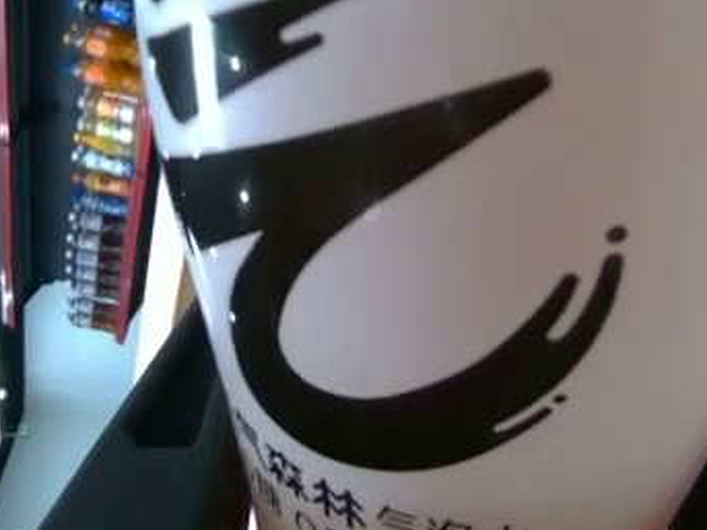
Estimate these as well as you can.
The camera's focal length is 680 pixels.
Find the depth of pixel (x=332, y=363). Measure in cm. 6 centimetres.
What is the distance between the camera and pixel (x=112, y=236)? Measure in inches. 83 inches.
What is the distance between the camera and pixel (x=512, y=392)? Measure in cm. 6 centimetres.
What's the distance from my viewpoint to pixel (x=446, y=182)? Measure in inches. 2 inches.
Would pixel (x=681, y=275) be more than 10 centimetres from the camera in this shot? No.
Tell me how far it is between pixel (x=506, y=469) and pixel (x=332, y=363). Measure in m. 0.02 metres.
